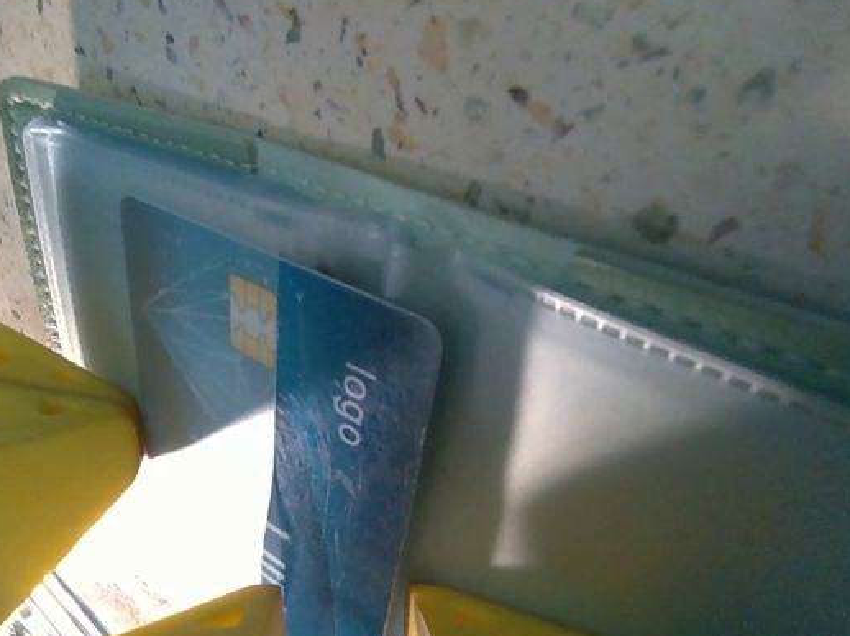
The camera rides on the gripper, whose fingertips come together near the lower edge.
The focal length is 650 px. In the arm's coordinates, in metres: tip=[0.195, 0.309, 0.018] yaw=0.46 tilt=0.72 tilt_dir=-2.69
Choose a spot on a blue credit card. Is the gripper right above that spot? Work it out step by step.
Blue credit card: at (348, 422)
Where the gripper would land: (346, 614)
Offset right in the image ≈ 0.001 m
Offset up in the image ≈ 0.033 m
Image right, in the arm's axes = (cos(yaw), sin(yaw)) = (cos(0.46), sin(0.46)) = (0.896, 0.444)
Image up, in the arm's axes = (-sin(yaw), cos(yaw)) = (-0.444, 0.896)
Move = offset right · image right + offset up · image up = 0.001 · (0.896, 0.444) + 0.033 · (-0.444, 0.896) = (-0.014, 0.030) m
Goal = tip + move = (0.195, 0.309) + (-0.014, 0.030) = (0.181, 0.339) m
Length of the move = √((-0.014)² + 0.030²) = 0.033 m
Lined up (within 0.02 m)? 0.033 ≥ 0.02, so no
